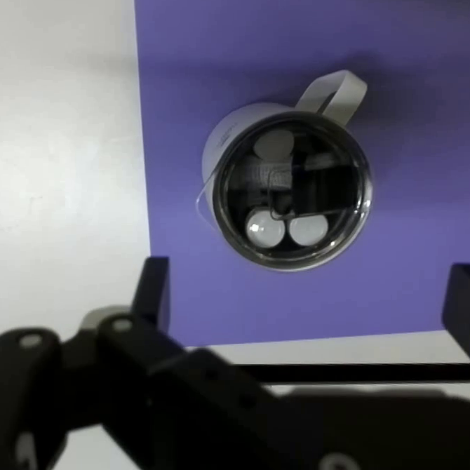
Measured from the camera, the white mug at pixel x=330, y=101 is 28.1 cm away.
